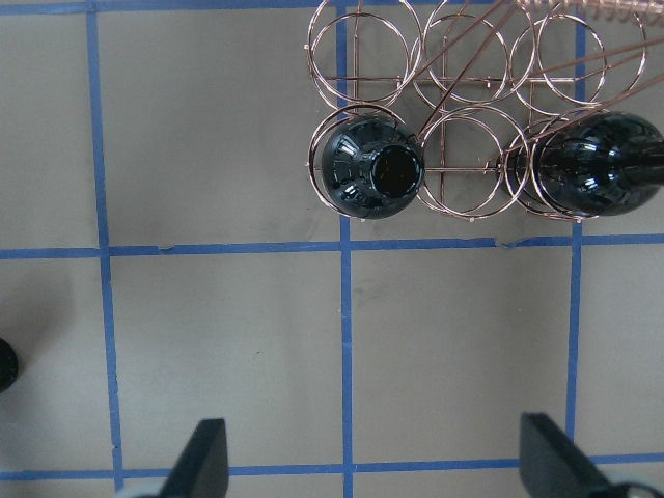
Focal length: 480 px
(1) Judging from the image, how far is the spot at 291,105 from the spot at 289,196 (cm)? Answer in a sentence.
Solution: A straight line from the spot at 291,105 to the spot at 289,196 would be 8.9 centimeters long.
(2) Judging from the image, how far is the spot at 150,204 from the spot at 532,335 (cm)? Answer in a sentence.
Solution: A straight line from the spot at 150,204 to the spot at 532,335 would be 41.0 centimeters long.
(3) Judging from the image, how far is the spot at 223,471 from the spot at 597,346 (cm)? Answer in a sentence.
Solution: A straight line from the spot at 223,471 to the spot at 597,346 would be 47.1 centimeters long.
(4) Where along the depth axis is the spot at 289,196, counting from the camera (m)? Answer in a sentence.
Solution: The camera sees the spot at 289,196 at a depth of 0.477 meters.
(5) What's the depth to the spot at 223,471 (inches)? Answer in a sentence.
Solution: In camera coordinates, the spot at 223,471 has a depth of 5.5 inches.
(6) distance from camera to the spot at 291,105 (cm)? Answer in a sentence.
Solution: The estimated depth of the spot at 291,105 from the camera is 46.8 centimeters.
